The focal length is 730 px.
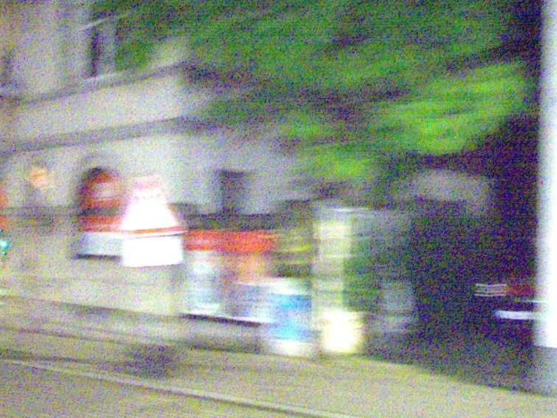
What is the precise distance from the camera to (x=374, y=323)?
1046 cm

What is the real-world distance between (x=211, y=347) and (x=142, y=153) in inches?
132

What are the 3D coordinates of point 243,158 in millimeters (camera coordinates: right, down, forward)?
(-609, -855, 12709)

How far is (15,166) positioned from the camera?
1472cm

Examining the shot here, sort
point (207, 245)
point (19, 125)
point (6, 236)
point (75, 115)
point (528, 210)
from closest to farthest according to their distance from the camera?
point (207, 245) → point (75, 115) → point (19, 125) → point (6, 236) → point (528, 210)

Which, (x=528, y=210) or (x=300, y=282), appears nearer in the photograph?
(x=300, y=282)

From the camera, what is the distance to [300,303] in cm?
986

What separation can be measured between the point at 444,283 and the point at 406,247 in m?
1.42

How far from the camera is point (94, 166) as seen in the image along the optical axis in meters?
13.1

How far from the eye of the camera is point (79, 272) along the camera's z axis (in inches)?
520

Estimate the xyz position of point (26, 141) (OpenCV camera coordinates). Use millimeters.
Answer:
(-4973, -1303, 14389)

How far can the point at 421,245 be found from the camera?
11172 mm

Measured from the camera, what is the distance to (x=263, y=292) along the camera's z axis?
35.2ft

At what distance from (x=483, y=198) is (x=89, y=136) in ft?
29.1

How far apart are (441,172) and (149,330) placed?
22.8 feet

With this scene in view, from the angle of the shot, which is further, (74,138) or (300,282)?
(74,138)

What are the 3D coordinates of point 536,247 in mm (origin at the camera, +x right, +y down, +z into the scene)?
(4613, 675, 13217)

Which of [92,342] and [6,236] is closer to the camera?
[92,342]

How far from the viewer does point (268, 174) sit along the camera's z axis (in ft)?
43.3

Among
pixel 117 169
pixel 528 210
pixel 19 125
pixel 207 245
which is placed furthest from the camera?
pixel 528 210

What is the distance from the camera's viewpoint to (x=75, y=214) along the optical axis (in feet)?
44.3

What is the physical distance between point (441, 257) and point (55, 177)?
725 cm

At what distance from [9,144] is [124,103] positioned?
3527mm
